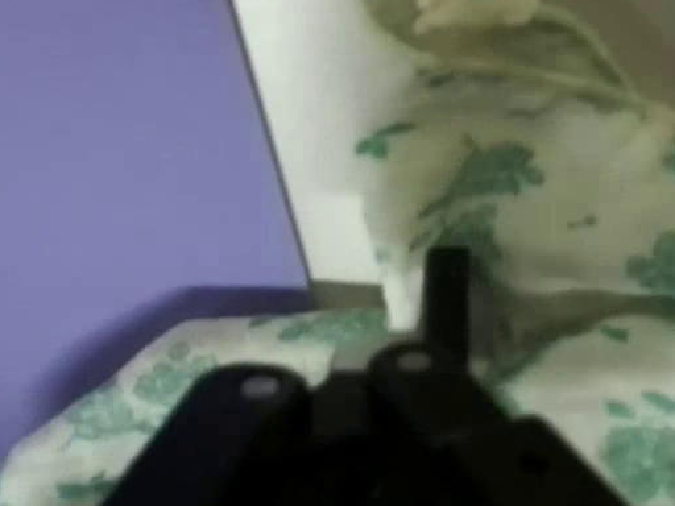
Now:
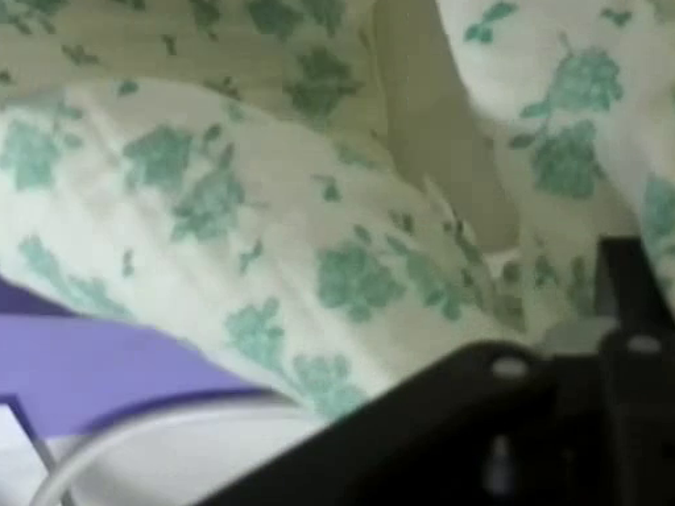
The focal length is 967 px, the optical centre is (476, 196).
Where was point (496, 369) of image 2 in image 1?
on the gripper
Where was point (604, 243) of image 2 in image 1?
moved
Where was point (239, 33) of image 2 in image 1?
hidden
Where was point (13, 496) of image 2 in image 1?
out of view
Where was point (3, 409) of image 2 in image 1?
out of view
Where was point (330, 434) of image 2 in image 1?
on the gripper
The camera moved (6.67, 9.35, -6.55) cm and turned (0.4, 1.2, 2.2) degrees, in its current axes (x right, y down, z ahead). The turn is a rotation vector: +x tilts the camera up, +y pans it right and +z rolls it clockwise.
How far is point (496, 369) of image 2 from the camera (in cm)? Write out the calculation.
In image 1: it moves with the camera, so can't triangulate
Depth by eye ~ 11.9 cm
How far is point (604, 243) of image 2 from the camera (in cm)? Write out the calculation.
In image 1: it moved, so can't triangulate
Depth by eye ~ 16.3 cm
